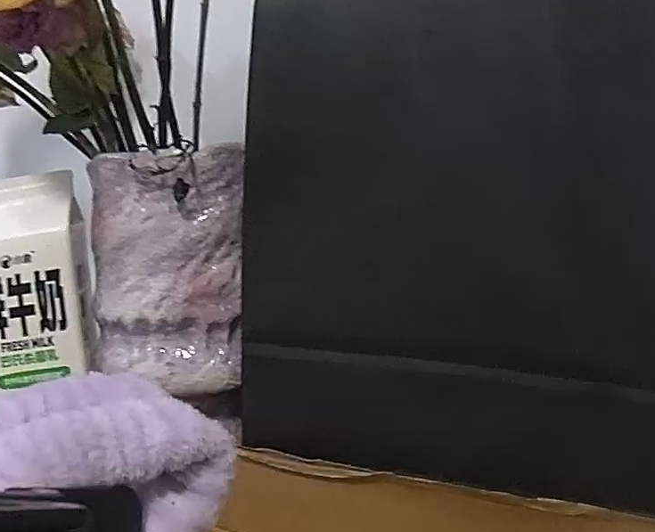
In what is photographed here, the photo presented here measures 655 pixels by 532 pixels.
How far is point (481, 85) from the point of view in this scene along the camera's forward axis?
303 millimetres

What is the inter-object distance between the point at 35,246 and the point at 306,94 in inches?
7.31

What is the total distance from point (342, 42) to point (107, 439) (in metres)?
0.24

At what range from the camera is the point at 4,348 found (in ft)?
1.25

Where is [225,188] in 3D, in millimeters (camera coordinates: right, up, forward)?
(-58, 46, 380)

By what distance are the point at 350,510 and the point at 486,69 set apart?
23.6 cm

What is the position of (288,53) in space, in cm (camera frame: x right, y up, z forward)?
(-2.2, 11.6, 34.8)

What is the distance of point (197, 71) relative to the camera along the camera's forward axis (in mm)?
485

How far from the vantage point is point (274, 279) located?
0.36 m

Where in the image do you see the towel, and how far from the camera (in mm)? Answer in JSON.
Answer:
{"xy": [99, 432], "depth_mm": 183}

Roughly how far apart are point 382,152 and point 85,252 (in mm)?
201

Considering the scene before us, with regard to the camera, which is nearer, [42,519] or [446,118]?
[42,519]

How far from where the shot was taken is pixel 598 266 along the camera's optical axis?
28.2 centimetres

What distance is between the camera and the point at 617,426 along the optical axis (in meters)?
0.28

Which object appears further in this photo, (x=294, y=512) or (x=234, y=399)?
(x=234, y=399)

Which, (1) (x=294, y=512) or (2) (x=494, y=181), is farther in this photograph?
(1) (x=294, y=512)

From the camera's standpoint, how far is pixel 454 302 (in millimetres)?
318

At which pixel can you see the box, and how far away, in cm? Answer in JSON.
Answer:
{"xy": [455, 530], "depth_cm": 30.6}

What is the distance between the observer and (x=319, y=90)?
0.34 metres
